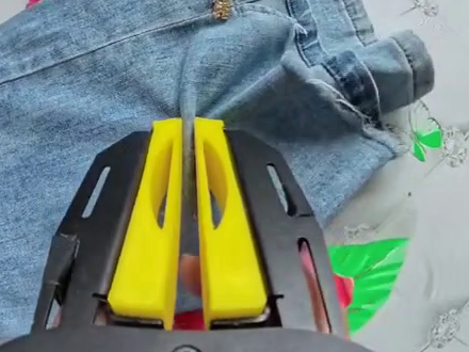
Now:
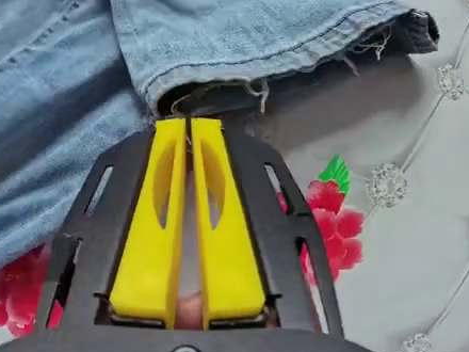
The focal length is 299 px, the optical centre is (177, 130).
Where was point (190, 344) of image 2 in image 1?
on the gripper
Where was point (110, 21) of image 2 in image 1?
hidden
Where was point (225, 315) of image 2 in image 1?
on the gripper
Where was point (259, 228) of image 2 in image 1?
on the gripper
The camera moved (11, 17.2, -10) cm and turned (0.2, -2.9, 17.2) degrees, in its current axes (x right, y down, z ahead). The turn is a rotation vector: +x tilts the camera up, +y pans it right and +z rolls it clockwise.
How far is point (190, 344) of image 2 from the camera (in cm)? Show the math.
Same point in image 1: it moves with the camera, so can't triangulate
Depth: about 4.7 cm
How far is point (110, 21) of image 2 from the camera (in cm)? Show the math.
Same point in image 1: hidden, so can't triangulate
Depth: about 24.4 cm
